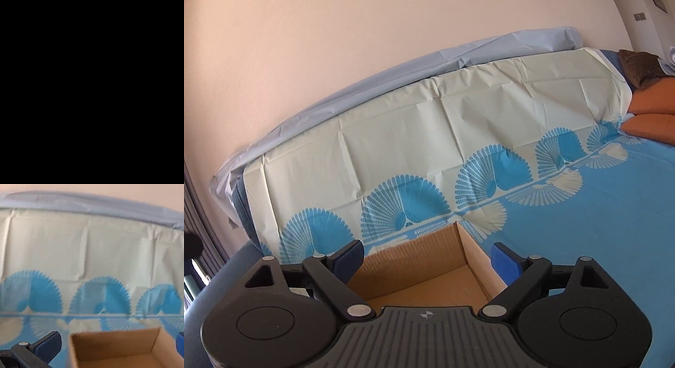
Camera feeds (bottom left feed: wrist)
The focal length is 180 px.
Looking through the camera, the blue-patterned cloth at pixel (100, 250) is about twenty-eight inches away.
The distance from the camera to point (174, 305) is thirty-two inches.
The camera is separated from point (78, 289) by twenty-seven inches.
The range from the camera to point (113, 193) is thirty-two inches.
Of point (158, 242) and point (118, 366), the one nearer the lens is point (118, 366).
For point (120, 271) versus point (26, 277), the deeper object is point (120, 271).
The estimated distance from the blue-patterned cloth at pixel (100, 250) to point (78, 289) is seven inches.
